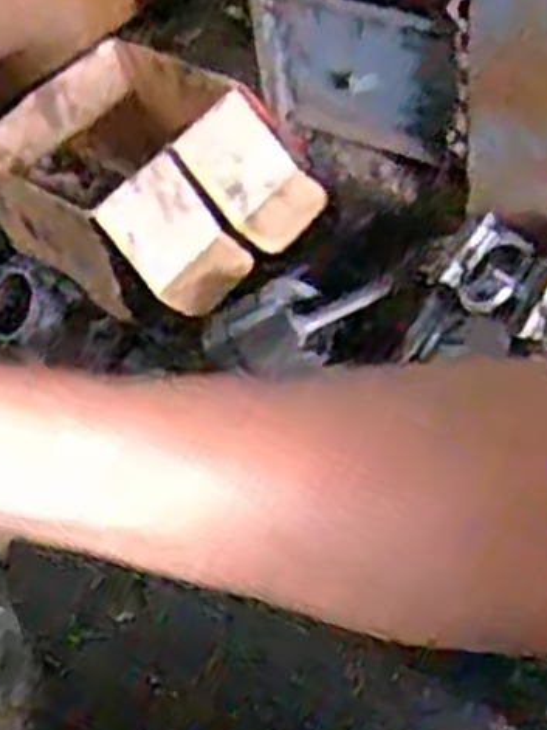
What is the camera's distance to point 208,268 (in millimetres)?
1067

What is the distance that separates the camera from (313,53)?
1164 mm

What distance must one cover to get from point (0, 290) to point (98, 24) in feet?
1.525

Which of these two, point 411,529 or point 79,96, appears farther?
point 79,96

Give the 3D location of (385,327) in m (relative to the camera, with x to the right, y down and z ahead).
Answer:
(0.098, -0.033, 0.990)

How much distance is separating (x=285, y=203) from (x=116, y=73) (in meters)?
0.263

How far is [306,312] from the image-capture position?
3.368 ft

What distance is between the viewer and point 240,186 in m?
1.103

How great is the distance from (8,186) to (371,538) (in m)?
0.873

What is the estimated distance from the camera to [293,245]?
1.120 metres

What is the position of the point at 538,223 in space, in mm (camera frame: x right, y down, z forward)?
(244, -130, 1041)

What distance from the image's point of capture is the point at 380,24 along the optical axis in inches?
43.67

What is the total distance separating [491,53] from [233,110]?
26.5cm

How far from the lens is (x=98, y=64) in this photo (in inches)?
47.49

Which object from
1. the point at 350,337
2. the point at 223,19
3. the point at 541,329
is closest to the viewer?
the point at 541,329

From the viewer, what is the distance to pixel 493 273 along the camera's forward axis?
3.123 feet

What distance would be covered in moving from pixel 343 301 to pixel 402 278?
0.069 m

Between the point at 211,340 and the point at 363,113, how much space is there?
1.021 feet

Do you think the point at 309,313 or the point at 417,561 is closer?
the point at 417,561

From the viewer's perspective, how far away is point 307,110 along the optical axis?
122.1 cm

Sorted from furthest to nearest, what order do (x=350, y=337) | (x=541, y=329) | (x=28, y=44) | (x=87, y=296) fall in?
1. (x=28, y=44)
2. (x=87, y=296)
3. (x=350, y=337)
4. (x=541, y=329)

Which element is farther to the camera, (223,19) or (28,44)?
(223,19)

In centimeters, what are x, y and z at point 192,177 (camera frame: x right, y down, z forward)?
(-7.7, -18.0, 108.6)
